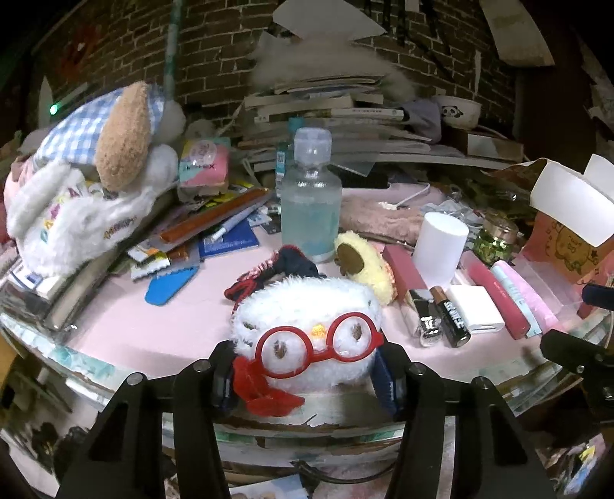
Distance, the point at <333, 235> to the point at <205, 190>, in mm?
192 mm.
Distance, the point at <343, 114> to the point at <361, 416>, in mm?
398 mm.
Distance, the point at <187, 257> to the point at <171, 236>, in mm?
28 mm.
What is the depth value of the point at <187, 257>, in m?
0.187 m.
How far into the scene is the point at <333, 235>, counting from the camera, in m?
0.185 m.
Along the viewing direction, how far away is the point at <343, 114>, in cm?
33.2 cm.
